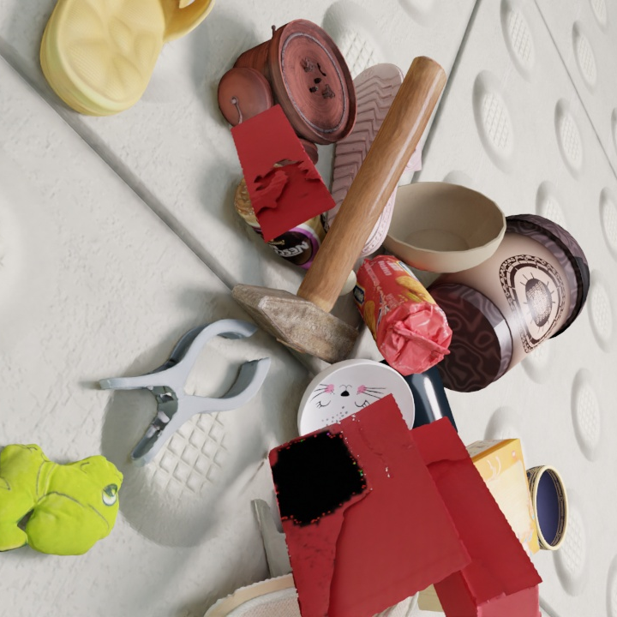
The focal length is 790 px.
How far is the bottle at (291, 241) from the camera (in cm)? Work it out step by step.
Edge pixels: (233, 198), (355, 276)
Actual size across the view: about 14.0 cm
Size in the image = sqrt((355 - 233)^2 + (276 - 198)^2) = 145 px
Distance from the camera = focal length * actual size / size in the image = 790 * 14.0 / 145 = 76.3 cm
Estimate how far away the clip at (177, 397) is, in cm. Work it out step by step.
Edge pixels: (133, 448), (267, 374)
Actual size across the view: about 12.3 cm
Size in the image = sqrt((267 - 133)^2 + (448 - 374)^2) = 153 px
Distance from the camera = focal length * actual size / size in the image = 790 * 12.3 / 153 = 63.5 cm
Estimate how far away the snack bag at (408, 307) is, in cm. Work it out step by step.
Edge pixels: (372, 258), (431, 368)
Actual size across the view: about 12.9 cm
Size in the image = sqrt((431 - 372)^2 + (368 - 258)^2) = 125 px
Distance from the camera = focal length * actual size / size in the image = 790 * 12.9 / 125 = 81.5 cm
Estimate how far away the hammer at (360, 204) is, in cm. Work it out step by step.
Edge pixels: (446, 75), (253, 319)
Actual size across the view: about 28.8 cm
Size in the image = sqrt((446 - 253)^2 + (319 - 75)^2) = 311 px
Distance from the camera = focal length * actual size / size in the image = 790 * 28.8 / 311 = 73.2 cm
